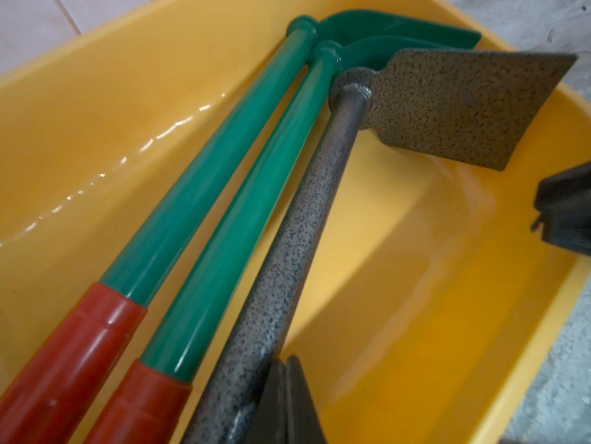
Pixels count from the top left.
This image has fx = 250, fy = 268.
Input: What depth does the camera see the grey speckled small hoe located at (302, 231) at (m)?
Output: 0.116m
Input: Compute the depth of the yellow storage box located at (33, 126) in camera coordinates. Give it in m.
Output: 0.133m
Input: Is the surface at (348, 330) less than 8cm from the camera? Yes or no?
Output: no
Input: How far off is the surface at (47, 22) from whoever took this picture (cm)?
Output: 18.3cm
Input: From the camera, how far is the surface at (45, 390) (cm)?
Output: 8.1cm
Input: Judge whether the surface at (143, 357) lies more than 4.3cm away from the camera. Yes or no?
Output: yes
